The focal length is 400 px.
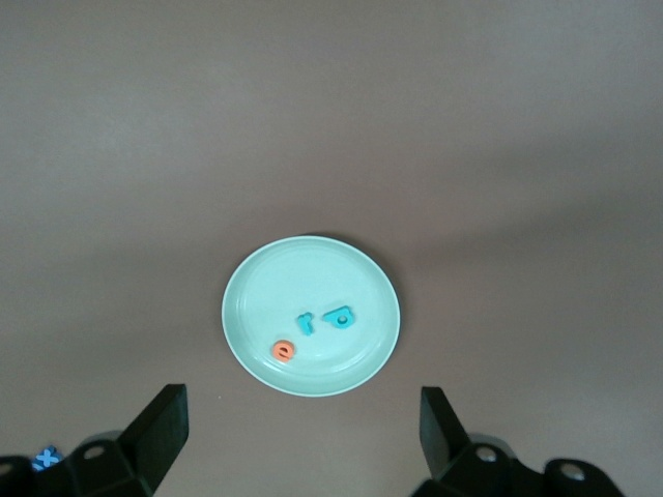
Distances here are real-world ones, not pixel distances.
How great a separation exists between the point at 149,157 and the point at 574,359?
53.4cm

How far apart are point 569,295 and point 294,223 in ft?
1.044

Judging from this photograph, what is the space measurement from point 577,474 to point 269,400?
1.504 feet

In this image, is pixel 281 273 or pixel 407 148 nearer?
pixel 407 148

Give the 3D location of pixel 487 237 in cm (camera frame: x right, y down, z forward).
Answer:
(16.6, -1.4, 43.2)

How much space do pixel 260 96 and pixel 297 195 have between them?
0.105 meters

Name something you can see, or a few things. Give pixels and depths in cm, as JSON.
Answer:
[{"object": "green plate", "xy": [300, 274], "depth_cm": 45.0}]

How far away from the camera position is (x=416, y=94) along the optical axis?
392 mm

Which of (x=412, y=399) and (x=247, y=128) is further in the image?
(x=412, y=399)

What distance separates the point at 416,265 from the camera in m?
0.445

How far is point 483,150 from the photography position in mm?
405

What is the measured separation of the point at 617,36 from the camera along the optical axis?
14.57 inches

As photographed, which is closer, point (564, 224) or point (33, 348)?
point (564, 224)

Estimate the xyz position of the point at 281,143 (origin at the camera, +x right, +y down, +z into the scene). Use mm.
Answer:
(-54, -110, 412)

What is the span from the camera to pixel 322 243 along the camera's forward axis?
1.416 ft

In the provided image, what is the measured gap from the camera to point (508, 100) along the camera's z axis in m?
0.390

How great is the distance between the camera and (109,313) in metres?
0.480

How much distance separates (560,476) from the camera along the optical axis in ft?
0.310
